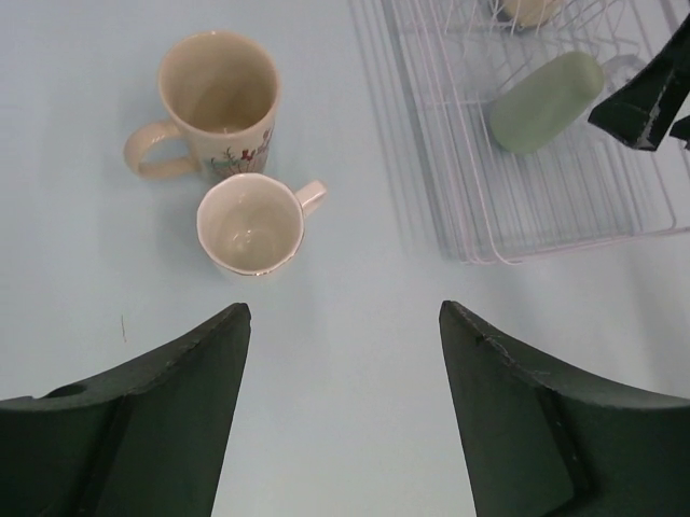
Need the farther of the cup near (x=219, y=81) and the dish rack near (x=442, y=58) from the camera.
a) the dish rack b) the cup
a
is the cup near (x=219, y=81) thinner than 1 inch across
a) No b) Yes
a
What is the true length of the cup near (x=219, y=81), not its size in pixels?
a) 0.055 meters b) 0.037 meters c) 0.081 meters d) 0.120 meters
d
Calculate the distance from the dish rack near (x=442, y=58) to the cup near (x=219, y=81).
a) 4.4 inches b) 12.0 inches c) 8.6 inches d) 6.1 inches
b
